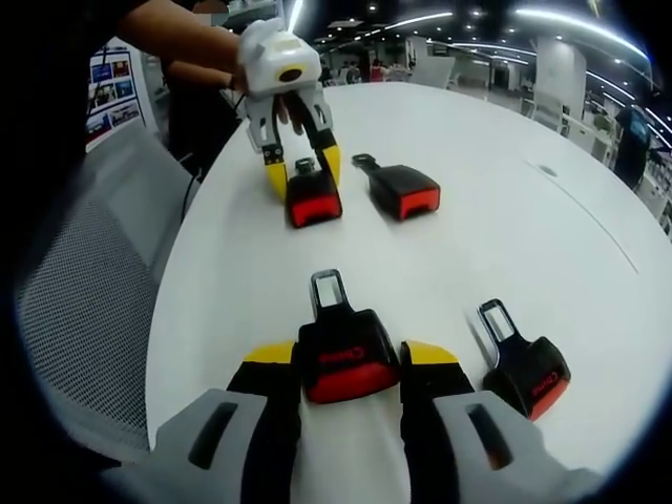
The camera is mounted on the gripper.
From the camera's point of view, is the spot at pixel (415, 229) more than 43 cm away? no
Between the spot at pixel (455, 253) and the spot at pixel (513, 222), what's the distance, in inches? around 3.8 in
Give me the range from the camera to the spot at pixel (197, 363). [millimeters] around 118 mm
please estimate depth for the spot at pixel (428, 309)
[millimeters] around 136 mm
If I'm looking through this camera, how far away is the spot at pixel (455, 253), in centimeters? around 16.6 cm
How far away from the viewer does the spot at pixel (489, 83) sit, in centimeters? around 326.0 cm
